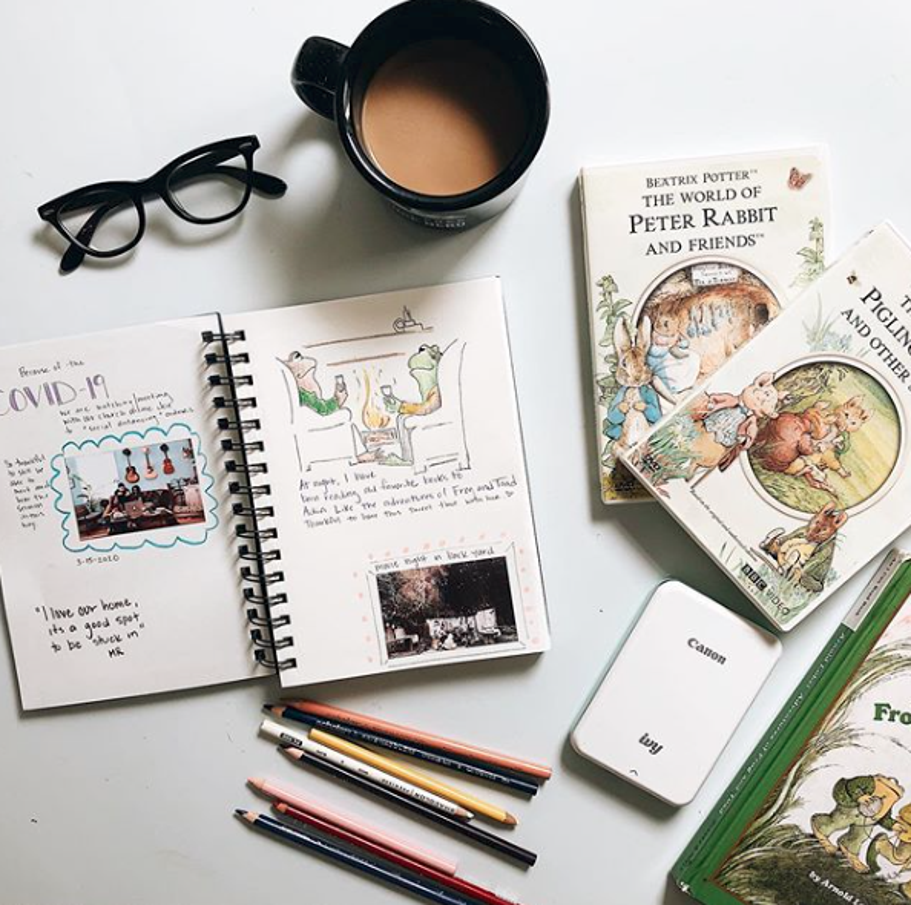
bigger of the colored pencil at 408,750 and the notebook page at 397,482:
the notebook page
bigger of the yellow colored pencil at 413,776 and the pink colored pencil at 420,738:
the pink colored pencil
depth reading for the colored pencil at 408,750:
32.4 inches
